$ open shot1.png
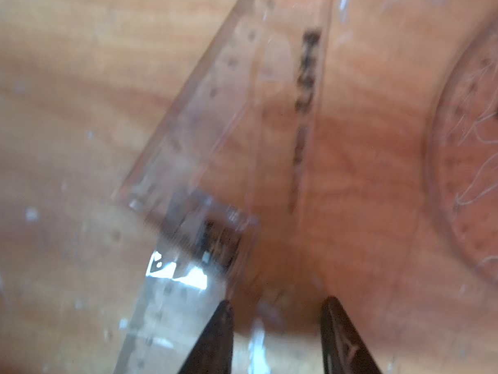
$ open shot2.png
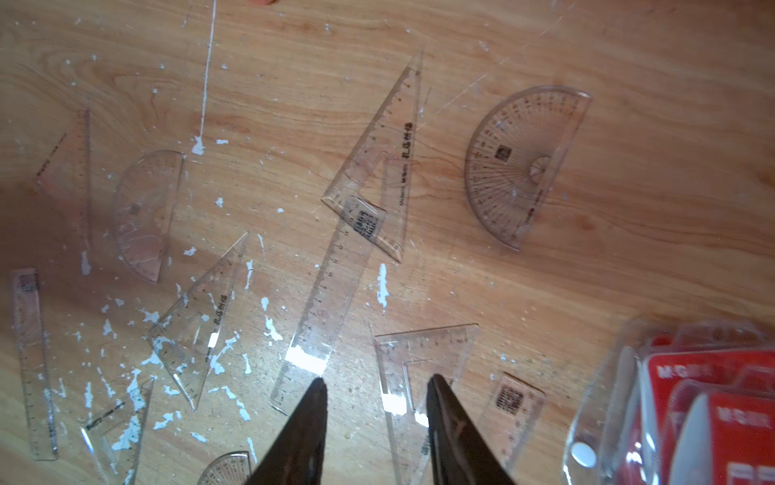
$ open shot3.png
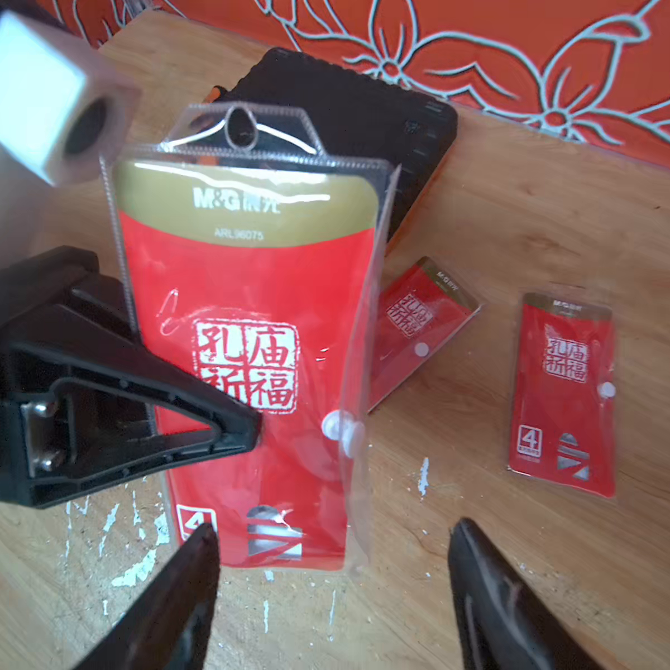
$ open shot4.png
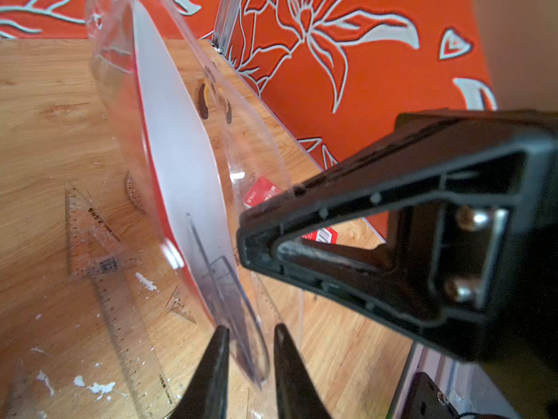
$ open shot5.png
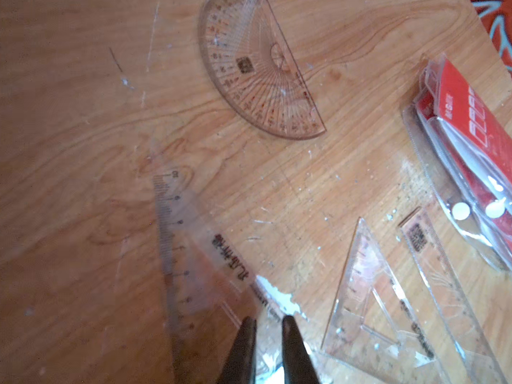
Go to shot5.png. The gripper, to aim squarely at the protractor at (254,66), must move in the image up.
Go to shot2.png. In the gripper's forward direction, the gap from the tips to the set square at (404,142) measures 13.2 centimetres.
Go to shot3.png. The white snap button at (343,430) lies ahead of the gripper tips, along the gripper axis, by 4.9 centimetres.
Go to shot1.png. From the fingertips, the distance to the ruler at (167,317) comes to 4.1 centimetres.
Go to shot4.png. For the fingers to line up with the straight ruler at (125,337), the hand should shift 12.3 centimetres left.
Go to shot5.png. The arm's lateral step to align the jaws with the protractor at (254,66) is 0.8 centimetres left.
